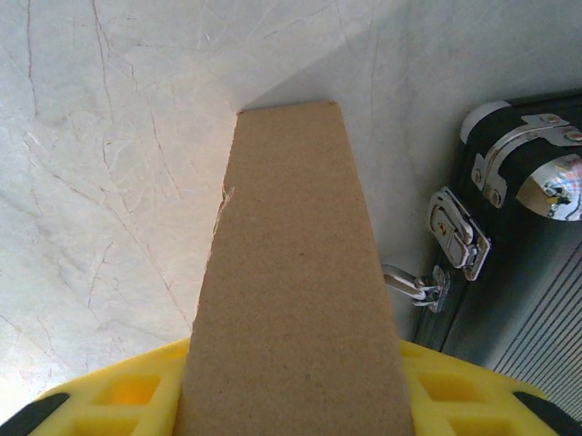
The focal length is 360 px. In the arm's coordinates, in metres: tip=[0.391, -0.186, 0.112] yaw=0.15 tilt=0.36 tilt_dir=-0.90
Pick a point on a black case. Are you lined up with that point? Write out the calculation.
Black case: pixel (512, 322)
Spot straight below the gripper: (248, 157)
Gap right in the picture ≈ 0.104 m
Gap up in the picture ≈ -0.050 m
Picture right, in the arm's axes = (cos(yaw), sin(yaw)) = (cos(0.15), sin(0.15)) = (0.989, 0.149)
Picture up, in the arm's axes = (-sin(yaw), cos(yaw)) = (-0.149, 0.989)
Move = gap right × picture right + gap up × picture up = 0.104 × (0.989, 0.149) + (-0.050) × (-0.149, 0.989) = (0.110, -0.034) m
Target = tip + move = (0.391, -0.186) + (0.110, -0.034) = (0.501, -0.220) m
Length of the move = √(0.110² + (-0.034)²) = 0.115 m
Lined up (within 0.02 m)? 0.115 ≥ 0.02, so no
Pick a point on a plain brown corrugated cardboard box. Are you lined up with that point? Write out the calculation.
Plain brown corrugated cardboard box: pixel (294, 354)
Spot straight below the gripper: (248, 157)
Gap right in the picture ≈ -0.001 m
Gap up in the picture ≈ 0.026 m, ignoring height (the point only appears below the landing spot because of the viewpoint)
Picture right, in the arm's axes = (cos(yaw), sin(yaw)) = (cos(0.15), sin(0.15)) = (0.989, 0.149)
Picture up, in the arm's axes = (-sin(yaw), cos(yaw)) = (-0.149, 0.989)
Move = gap right × picture right + gap up × picture up = -0.001 × (0.989, 0.149) + 0.026 × (-0.149, 0.989) = (-0.005, 0.026) m
Target = tip + move = (0.391, -0.186) + (-0.005, 0.026) = (0.386, -0.160) m
Length of the move = √((-0.005)² + 0.026²) = 0.026 m
Lined up (within 0.02 m)? 0.026 ≥ 0.02, so no
